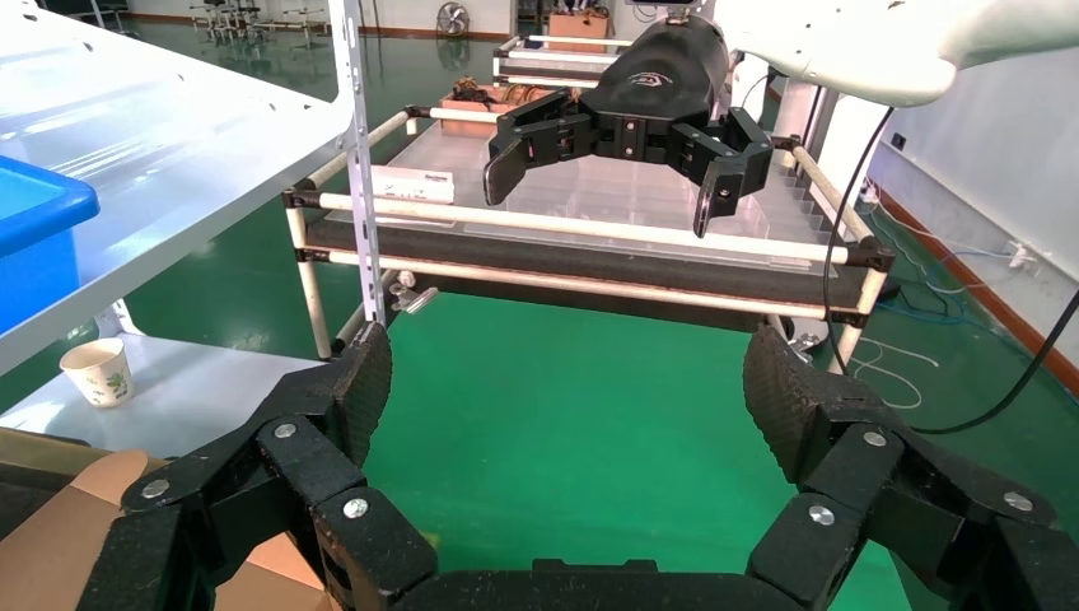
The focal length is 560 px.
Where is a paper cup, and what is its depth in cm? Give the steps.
Location: (99, 372)
Edge pixels: (88, 343), (103, 407)
Size in the image = √((103 − 88)² + (407 − 343)²) = 66 px
Actual size ≈ 9.6 cm
Depth = focal length × actual size / size in the image = 560 × 9.6 / 66 = 81.5 cm
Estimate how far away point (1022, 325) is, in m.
2.051
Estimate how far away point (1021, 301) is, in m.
2.080
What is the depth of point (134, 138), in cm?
51.4
